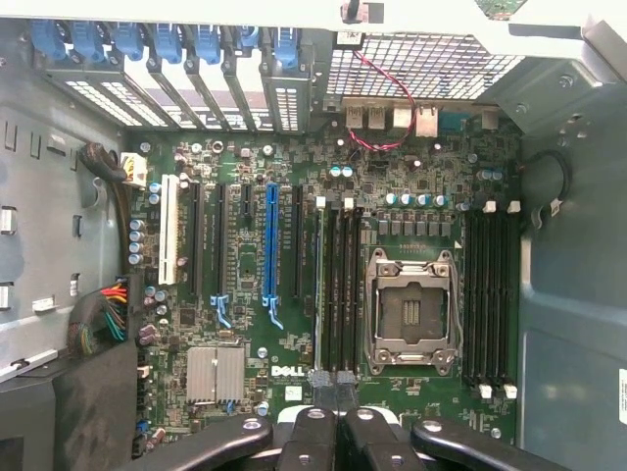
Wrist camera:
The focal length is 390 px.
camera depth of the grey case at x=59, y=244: 23.9 cm.
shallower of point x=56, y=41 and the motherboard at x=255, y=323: Point x=56, y=41.
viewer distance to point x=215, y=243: 31.6 cm.
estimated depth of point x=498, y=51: 18.9 cm.
